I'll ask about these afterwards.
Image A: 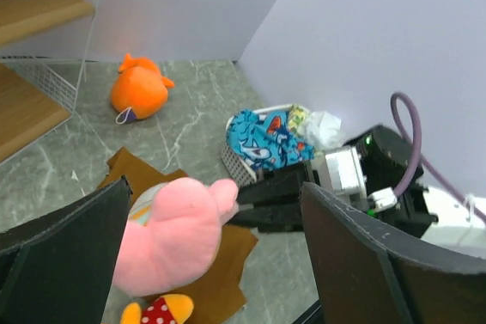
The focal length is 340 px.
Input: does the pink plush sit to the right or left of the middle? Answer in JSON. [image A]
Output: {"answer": "left"}
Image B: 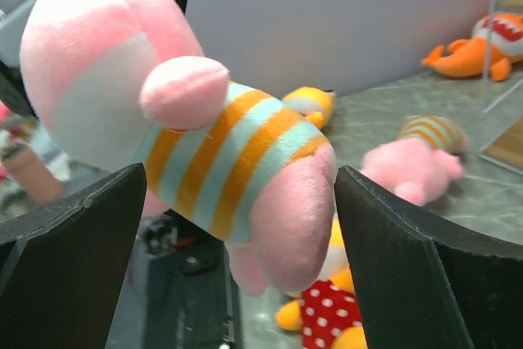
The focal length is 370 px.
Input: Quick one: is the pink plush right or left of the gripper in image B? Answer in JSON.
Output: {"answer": "right"}
